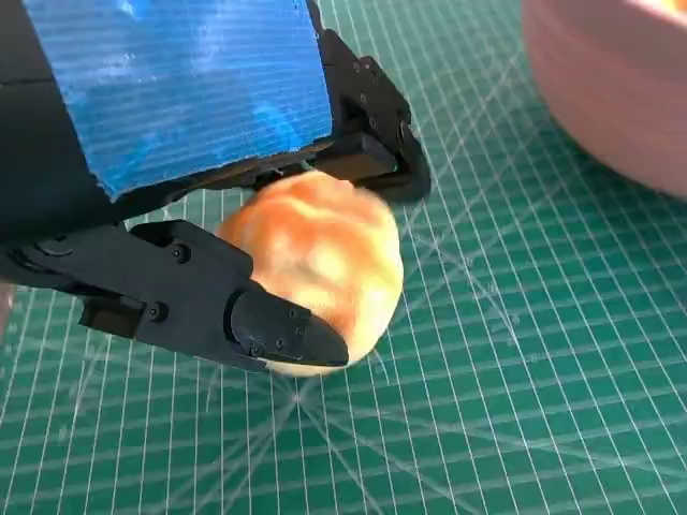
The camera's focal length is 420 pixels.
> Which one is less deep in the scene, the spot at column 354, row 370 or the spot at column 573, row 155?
The spot at column 354, row 370 is the nearer one.
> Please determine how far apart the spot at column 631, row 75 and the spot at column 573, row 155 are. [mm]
Approximately 97 mm.
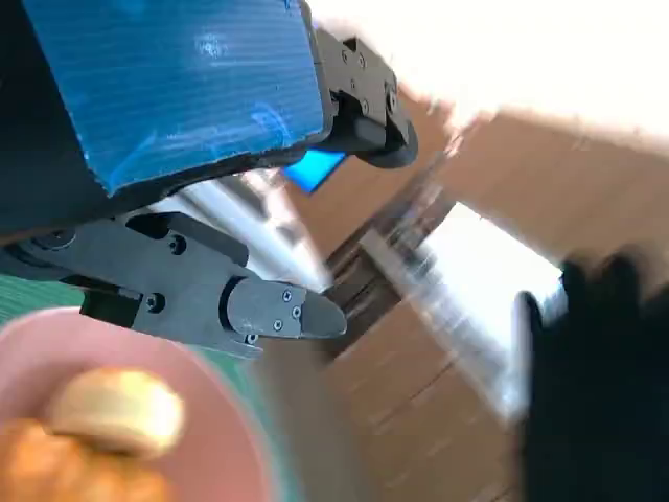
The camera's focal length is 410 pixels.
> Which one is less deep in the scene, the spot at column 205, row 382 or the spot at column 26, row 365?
The spot at column 26, row 365 is the nearer one.
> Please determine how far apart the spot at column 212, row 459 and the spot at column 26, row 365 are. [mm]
Approximately 146 mm.
